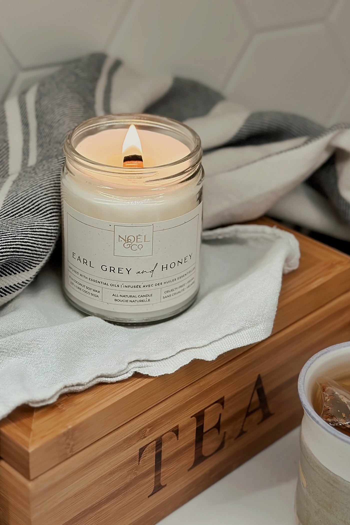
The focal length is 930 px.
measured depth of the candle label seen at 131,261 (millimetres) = 467
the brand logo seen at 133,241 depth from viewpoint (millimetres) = 462
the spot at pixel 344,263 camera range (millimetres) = 554
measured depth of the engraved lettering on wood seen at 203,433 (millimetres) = 502
